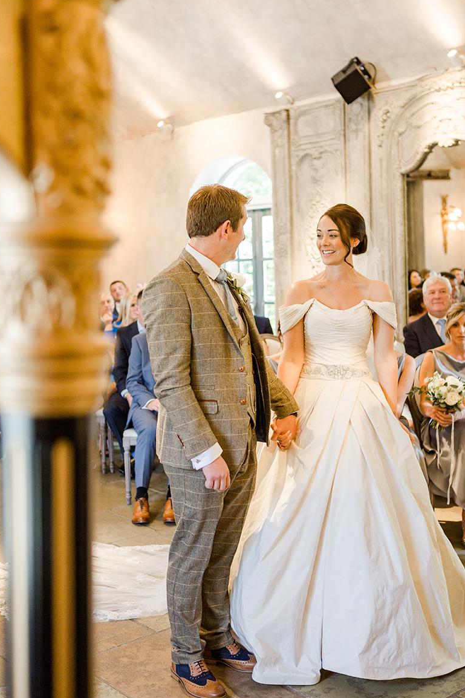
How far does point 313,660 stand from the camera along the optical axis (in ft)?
8.46

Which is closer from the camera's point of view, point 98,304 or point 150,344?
point 98,304

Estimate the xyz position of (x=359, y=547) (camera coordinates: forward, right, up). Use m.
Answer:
(2.58, 0.48, -0.75)

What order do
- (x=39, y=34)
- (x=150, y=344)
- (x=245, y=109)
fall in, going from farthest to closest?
1. (x=245, y=109)
2. (x=150, y=344)
3. (x=39, y=34)

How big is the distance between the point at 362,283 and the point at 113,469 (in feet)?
12.4

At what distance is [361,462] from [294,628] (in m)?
0.68

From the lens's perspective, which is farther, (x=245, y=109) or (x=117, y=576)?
(x=245, y=109)

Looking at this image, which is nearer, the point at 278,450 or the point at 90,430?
the point at 90,430

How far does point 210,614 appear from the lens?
2.71m

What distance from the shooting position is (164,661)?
112 inches

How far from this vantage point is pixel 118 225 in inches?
420

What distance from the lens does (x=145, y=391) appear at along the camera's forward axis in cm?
520

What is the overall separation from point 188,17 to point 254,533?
21.9ft

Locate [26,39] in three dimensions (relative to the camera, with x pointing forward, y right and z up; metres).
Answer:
(0.58, -0.17, 0.26)

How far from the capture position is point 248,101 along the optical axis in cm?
877

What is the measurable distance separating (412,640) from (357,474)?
0.63 metres

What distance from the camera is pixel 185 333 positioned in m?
2.37

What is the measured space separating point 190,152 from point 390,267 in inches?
148

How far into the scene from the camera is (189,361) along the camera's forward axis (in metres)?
2.39

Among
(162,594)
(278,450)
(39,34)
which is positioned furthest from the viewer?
(162,594)

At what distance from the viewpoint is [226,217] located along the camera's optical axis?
2460 millimetres

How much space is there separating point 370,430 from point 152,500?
2.81 m

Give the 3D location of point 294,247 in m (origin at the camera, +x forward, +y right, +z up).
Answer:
(8.47, 0.77, 1.26)
